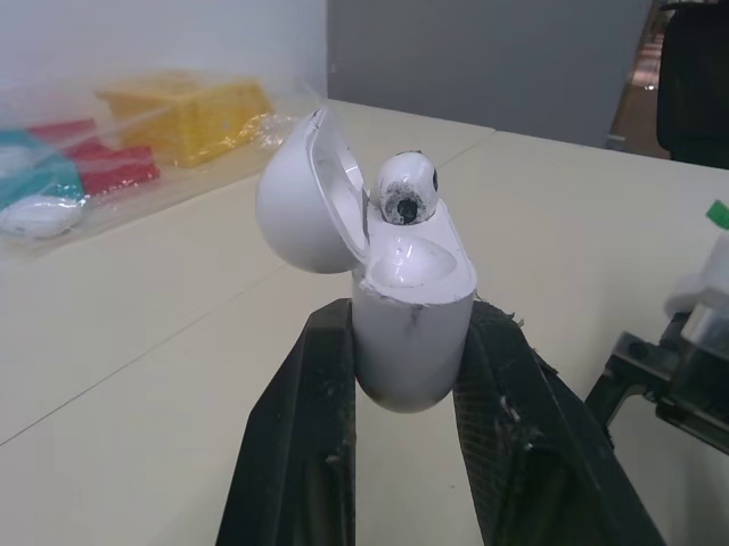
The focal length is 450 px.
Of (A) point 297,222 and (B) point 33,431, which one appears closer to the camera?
(A) point 297,222

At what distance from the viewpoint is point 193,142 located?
474mm

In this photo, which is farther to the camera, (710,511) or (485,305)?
(710,511)

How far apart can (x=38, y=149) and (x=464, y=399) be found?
446 millimetres

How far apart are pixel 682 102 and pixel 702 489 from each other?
3.313ft

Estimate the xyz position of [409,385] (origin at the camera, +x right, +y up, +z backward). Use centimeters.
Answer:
(0.8, -1.9, -7.4)

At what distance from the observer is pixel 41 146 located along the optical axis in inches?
15.22

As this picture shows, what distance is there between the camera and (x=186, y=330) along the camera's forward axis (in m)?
0.252

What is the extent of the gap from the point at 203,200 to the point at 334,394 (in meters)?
0.381

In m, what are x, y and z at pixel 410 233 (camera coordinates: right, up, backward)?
(0.008, 0.007, -0.075)

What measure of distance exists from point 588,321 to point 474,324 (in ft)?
0.695

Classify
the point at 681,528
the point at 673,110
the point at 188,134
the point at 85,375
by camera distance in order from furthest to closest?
the point at 673,110
the point at 188,134
the point at 85,375
the point at 681,528

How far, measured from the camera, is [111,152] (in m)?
0.406

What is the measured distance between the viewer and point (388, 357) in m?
0.072

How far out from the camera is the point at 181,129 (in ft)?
1.529

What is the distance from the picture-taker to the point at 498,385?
0.063m

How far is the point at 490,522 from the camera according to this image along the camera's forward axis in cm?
6.8

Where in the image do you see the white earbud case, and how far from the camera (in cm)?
(410,329), 6.8 cm
